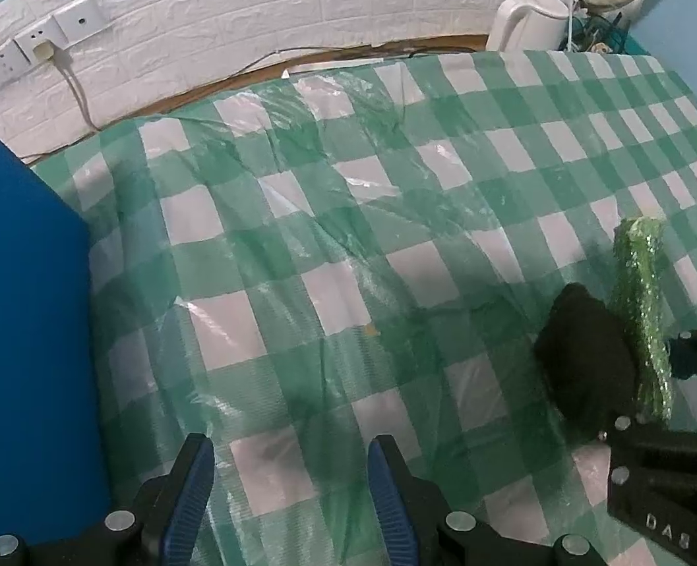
> Is it the checked tablecloth near column 357, row 264 or pixel column 516, row 96 that's farther from the camera?
Pixel column 516, row 96 is the farther one.
> Depth to pixel column 428, row 299, please.
That's 21.1 cm.
> Estimate depth: pixel column 575, row 451.
Somewhere near 18.2 cm.
> Say how far pixel column 516, row 96 is from the checked tablecloth near column 357, row 264.
It comes to 19.8 cm.
> Tell me: pixel column 227, row 389 or pixel column 356, row 213, which is nearer the camera?
Pixel column 227, row 389 is closer to the camera.
> Pixel column 428, row 299 is how far from pixel column 356, row 213?
Close to 6.2 cm.
